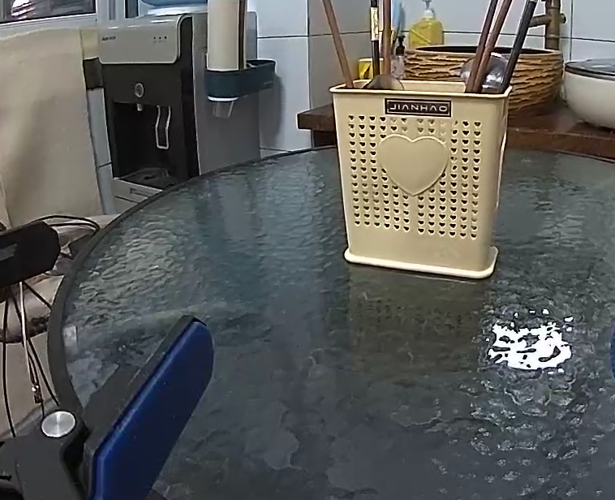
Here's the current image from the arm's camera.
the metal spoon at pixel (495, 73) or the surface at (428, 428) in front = The surface at (428, 428)
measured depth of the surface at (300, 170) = 0.735m
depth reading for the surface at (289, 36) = 1.172m
